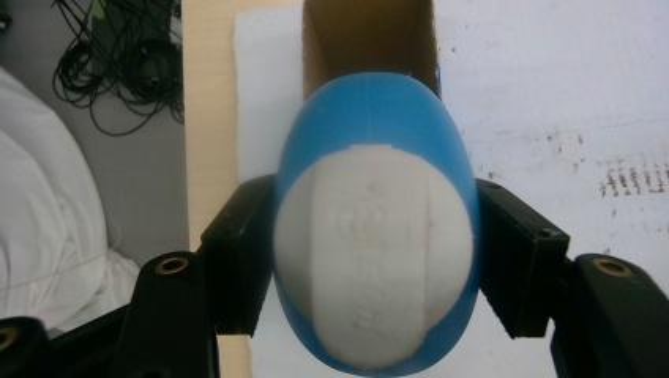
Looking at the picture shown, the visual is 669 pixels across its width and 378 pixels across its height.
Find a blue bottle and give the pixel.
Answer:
(374, 142)

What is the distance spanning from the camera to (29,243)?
116.6 cm

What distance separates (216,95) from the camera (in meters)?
0.47

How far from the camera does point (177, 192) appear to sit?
3.863 feet

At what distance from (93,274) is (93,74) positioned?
0.73 m

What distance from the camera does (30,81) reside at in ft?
4.37

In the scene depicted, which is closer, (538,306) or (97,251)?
(538,306)

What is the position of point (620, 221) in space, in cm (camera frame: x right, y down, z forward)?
(30.7, 3.4, 36.5)

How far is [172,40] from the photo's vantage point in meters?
1.19

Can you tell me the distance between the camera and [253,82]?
0.45 m

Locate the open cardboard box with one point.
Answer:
[366,38]

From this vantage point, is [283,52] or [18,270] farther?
[18,270]

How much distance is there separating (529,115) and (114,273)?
1.28 m

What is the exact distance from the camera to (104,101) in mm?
1257

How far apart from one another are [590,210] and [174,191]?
1.16 metres

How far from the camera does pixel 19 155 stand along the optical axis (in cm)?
118.0

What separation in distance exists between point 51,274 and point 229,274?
1452 millimetres

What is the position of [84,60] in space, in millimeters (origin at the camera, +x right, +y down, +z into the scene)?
(-946, -487, 1283)

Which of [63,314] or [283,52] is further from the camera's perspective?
[63,314]
